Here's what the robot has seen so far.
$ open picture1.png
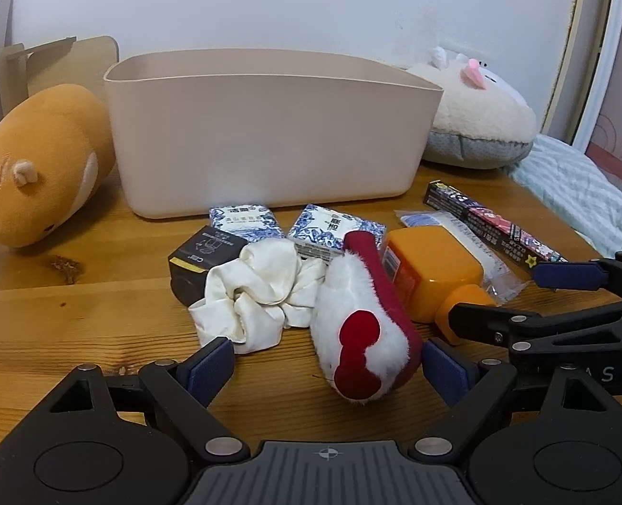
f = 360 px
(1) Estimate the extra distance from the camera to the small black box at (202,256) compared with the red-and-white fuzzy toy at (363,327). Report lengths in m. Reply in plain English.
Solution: The small black box at (202,256) is farther from the camera than the red-and-white fuzzy toy at (363,327) by 0.059 m.
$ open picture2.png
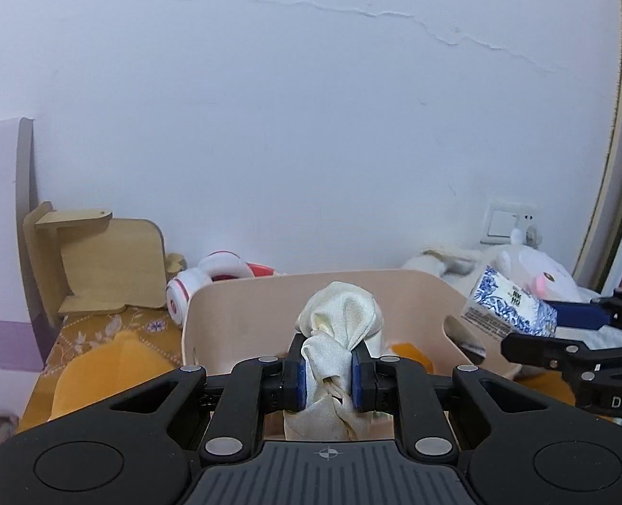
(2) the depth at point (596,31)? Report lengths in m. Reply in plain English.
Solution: The range from the camera to point (596,31) is 0.490 m.
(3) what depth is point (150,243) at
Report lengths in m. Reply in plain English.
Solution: Seen from the camera, point (150,243) lies at a depth of 0.438 m.
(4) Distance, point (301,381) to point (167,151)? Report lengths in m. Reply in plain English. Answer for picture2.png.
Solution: Measured in 3D, the distance from point (301,381) to point (167,151) is 0.444 m.
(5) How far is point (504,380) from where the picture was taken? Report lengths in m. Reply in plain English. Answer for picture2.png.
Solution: By my estimate, point (504,380) is 0.083 m from the camera.
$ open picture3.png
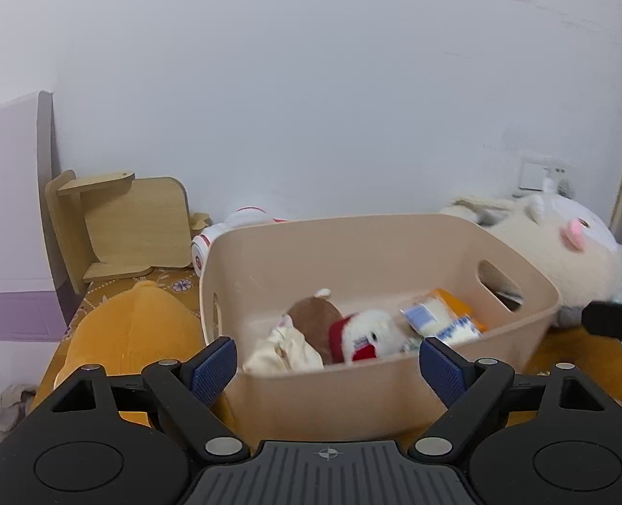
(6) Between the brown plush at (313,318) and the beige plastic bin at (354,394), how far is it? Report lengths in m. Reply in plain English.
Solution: Measured in 3D, the distance from the beige plastic bin at (354,394) to the brown plush at (313,318) is 0.110 m.
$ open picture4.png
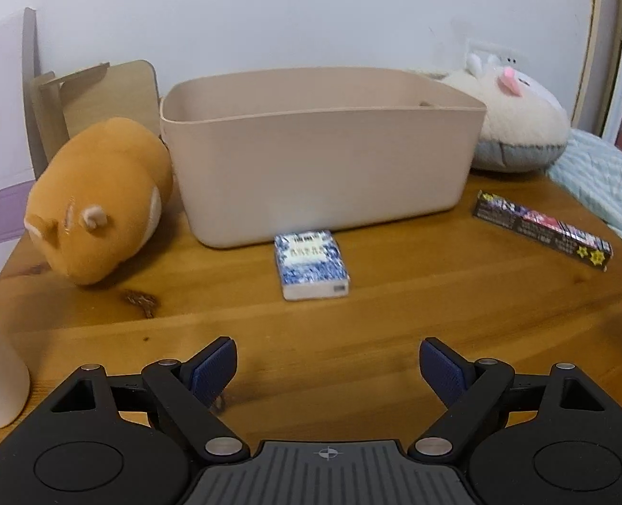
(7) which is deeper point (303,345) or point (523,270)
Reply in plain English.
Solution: Seen from the camera, of point (303,345) and point (523,270) the further one is point (523,270).
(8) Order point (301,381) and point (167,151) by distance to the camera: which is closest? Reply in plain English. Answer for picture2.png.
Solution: Of point (301,381) and point (167,151), nearest the camera position is point (301,381).
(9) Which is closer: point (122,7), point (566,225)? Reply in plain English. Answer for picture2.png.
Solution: From the camera's viewpoint, the closer of point (122,7) and point (566,225) is point (122,7).
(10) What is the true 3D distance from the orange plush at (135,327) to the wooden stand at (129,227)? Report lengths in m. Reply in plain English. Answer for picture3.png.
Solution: The wooden stand at (129,227) lies at a distance from the orange plush at (135,327) of about 0.277 m.
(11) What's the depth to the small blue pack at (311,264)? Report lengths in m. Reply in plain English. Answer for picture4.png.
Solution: The distance from the camera to the small blue pack at (311,264) comes out to 0.259 m.
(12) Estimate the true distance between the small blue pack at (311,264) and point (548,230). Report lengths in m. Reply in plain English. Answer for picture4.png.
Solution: Measured point to point, the small blue pack at (311,264) and point (548,230) are 0.245 m apart.
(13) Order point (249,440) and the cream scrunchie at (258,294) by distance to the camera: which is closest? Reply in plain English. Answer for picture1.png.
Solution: Between point (249,440) and the cream scrunchie at (258,294), the lens is nearest to point (249,440).
